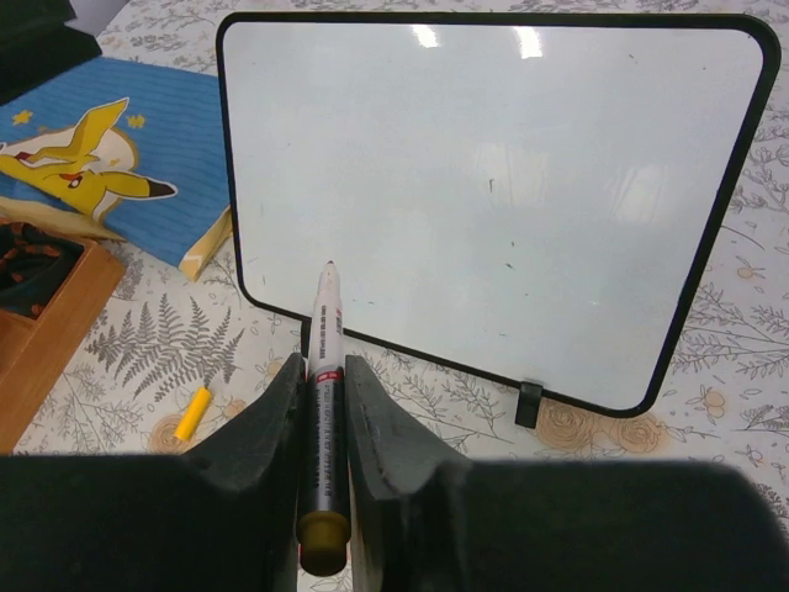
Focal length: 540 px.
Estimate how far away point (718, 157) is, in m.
0.236
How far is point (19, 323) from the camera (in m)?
0.509
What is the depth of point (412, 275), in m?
0.345
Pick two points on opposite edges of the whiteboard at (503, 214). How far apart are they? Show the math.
Physical size ~ 29.6 cm
Endpoints: (234, 212), (720, 216)
Apparent size = sqrt((720 - 234)**2 + (216 - 212)**2) = 486 px
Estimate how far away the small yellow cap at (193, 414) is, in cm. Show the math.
Physical size ~ 4.2 cm
Endpoints: (180, 439), (207, 389)
Apparent size = sqrt((207 - 180)**2 + (439 - 389)**2) = 57 px
Depth = focal length * physical size / apparent size = 540 * 4.2 / 57 = 39.8 cm
